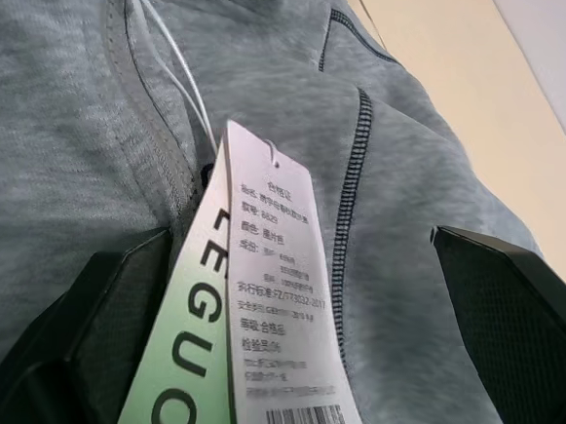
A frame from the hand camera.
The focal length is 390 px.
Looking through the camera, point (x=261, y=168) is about 11.9 centimeters away.
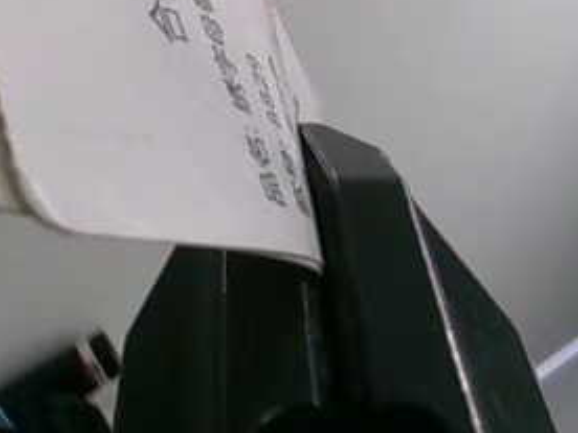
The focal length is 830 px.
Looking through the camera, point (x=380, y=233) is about 7.4 centimeters away.
